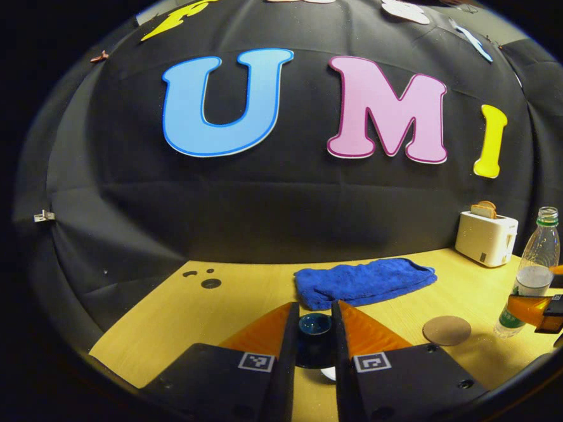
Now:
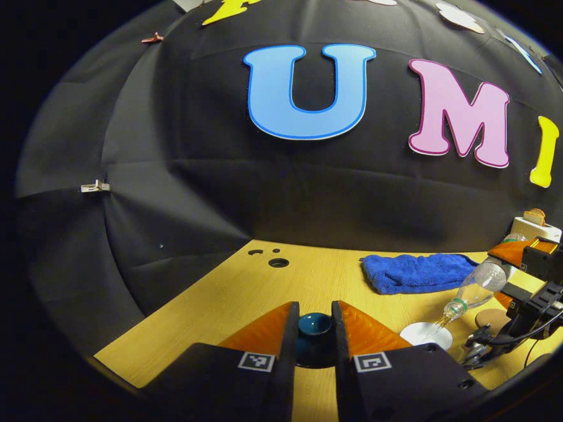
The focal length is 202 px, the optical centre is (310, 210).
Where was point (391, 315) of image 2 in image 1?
hidden
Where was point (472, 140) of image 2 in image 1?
[402, 137]
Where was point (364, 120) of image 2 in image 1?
[278, 128]
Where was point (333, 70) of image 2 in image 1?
[246, 78]
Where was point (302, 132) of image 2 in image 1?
[212, 148]
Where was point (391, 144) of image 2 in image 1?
[310, 150]
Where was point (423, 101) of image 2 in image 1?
[342, 101]
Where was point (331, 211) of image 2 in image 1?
[255, 227]
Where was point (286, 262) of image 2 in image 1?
[219, 282]
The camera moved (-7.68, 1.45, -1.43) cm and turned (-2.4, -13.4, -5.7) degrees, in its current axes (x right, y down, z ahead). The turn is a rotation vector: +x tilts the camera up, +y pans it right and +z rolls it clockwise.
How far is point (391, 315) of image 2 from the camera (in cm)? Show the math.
Match in image 1: hidden, so can't triangulate
Depth ≈ 29.2 cm
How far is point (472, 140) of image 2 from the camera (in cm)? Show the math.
Match in image 1: (402, 137)
Lens distortion: too large to triangulate
Depth ≈ 35.1 cm
